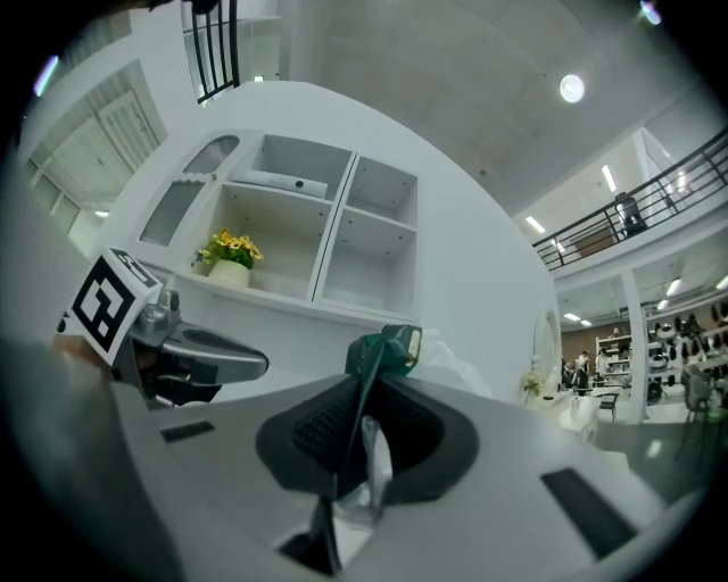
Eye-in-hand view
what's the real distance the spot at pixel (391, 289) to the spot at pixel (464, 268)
524 millimeters
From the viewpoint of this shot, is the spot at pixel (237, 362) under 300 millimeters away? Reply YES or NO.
YES
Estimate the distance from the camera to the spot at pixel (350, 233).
621 millimeters
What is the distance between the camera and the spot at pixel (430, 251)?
858 millimeters
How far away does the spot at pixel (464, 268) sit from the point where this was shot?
904 millimeters
